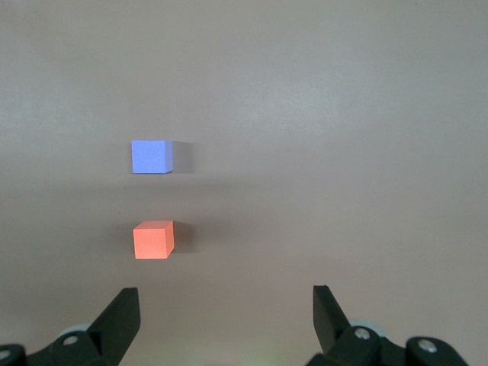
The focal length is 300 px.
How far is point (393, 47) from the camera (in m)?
0.562
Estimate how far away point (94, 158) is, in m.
0.604
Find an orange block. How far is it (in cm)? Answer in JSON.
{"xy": [153, 235], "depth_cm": 56.3}
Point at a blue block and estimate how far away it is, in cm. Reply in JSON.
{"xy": [151, 155], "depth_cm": 53.7}
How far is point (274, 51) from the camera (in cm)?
56.6
